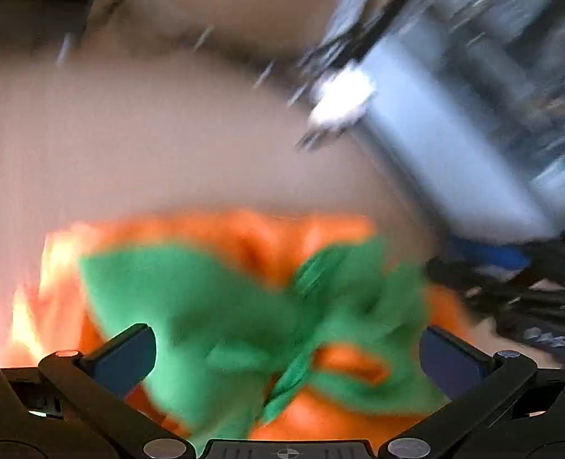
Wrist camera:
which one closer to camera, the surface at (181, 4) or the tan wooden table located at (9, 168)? The tan wooden table located at (9, 168).
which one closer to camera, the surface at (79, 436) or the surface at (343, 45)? The surface at (79, 436).
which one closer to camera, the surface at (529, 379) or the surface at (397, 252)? The surface at (529, 379).
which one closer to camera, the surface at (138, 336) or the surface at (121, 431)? The surface at (121, 431).
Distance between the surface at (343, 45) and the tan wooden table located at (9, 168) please 429 mm.
